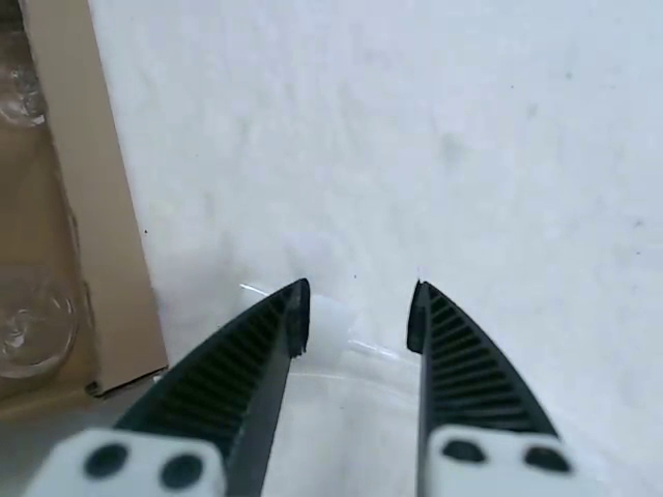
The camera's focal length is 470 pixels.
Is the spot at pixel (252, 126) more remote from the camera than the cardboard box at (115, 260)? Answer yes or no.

Yes.

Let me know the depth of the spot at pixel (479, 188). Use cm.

About 18.5 centimeters.

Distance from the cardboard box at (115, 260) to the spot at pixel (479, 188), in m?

About 0.137 meters.

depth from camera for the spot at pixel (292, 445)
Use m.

About 0.173 meters.

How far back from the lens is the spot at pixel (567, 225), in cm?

About 18.3 centimeters.

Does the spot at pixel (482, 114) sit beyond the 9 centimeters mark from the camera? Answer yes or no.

Yes.

